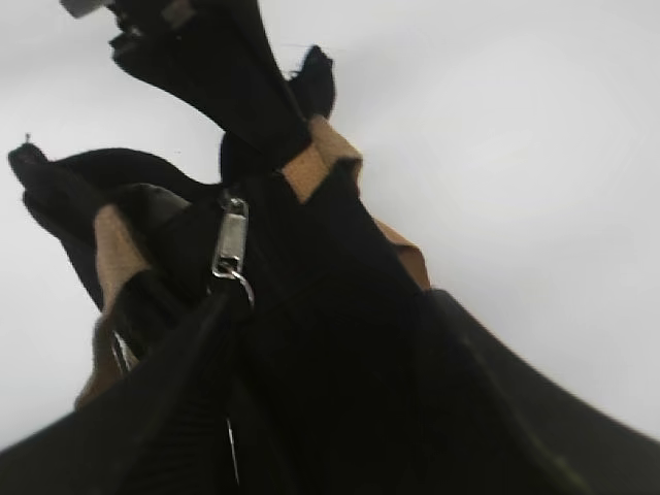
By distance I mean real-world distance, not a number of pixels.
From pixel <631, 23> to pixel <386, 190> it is 0.244 m.
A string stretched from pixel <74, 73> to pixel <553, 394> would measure 0.429 m.
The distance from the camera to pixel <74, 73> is 0.404 m.
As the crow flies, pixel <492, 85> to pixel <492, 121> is 0.030 m.
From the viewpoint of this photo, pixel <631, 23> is 0.408 m away.
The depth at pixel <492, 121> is 0.395 m.
